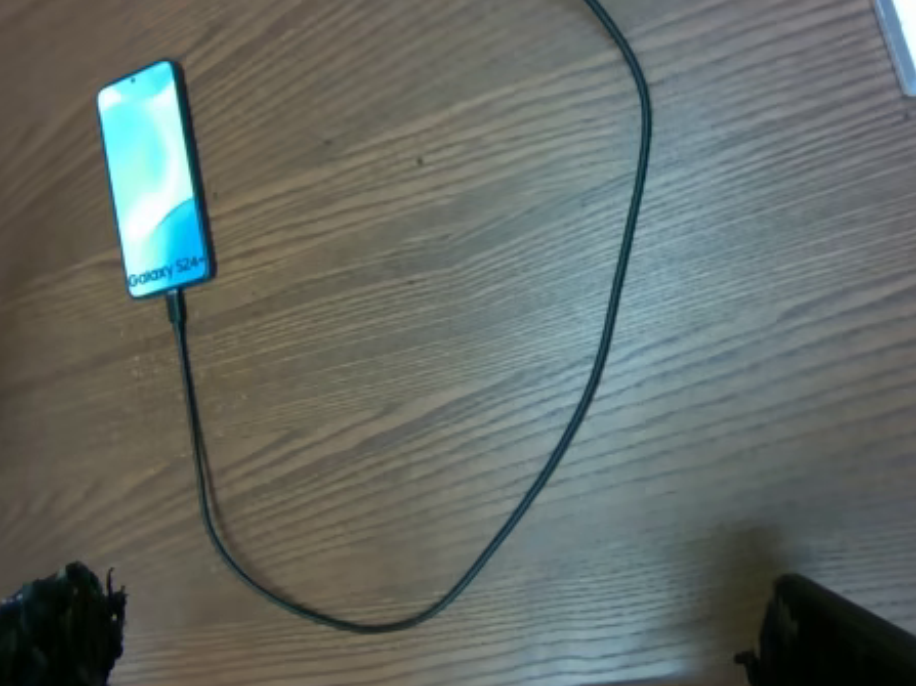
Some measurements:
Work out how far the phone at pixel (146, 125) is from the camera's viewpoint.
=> The depth is 468 mm.
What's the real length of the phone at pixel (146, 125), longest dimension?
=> Roughly 157 mm.
